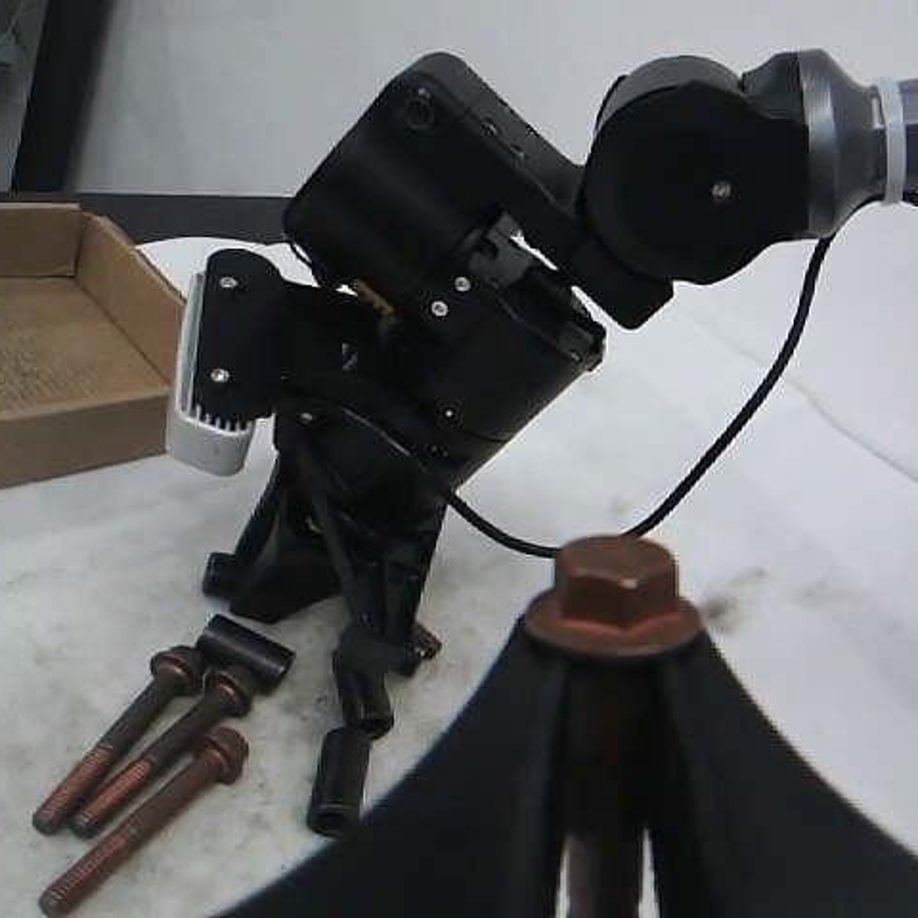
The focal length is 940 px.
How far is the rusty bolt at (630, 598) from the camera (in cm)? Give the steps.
Real size ≈ 1.7 cm
Edges: (545, 593), (686, 602)
Size in pixels = √((686 - 545)² + (602 - 593)²) = 141 px
Distance = focal length · real size / size in pixels = 940 · 1.7 / 141 = 11.3 cm
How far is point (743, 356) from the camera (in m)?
0.831
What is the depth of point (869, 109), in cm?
29.7
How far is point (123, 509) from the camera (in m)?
0.407
